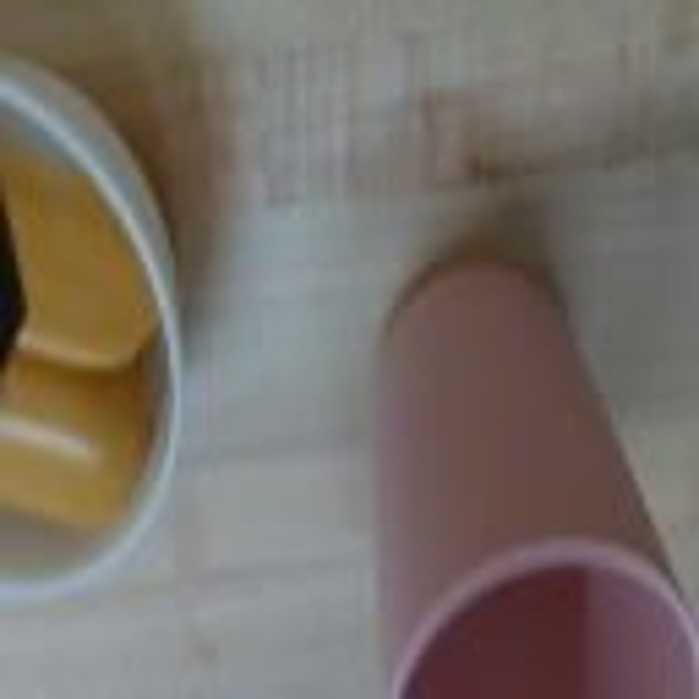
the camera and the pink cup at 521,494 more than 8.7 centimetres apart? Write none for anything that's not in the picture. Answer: Yes
